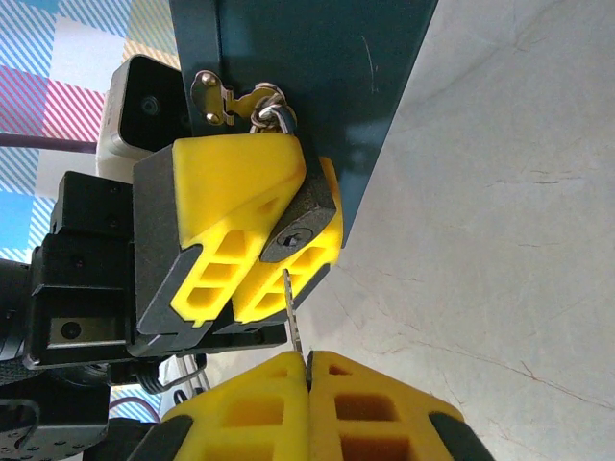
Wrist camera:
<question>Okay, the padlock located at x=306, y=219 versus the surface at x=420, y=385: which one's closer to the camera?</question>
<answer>Should be the padlock located at x=306, y=219.</answer>
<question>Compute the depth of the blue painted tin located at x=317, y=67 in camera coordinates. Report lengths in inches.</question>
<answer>Roughly 4.7 inches from the viewpoint.</answer>
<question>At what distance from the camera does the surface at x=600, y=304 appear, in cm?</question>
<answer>Roughly 13.5 centimetres from the viewpoint.</answer>
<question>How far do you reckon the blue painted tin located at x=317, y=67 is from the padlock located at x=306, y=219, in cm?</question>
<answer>Somewhere around 5.0 centimetres.</answer>
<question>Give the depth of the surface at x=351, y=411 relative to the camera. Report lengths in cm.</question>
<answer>I'd say 7.2 centimetres.</answer>
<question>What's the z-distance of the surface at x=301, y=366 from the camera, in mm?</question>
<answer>About 81 millimetres.</answer>
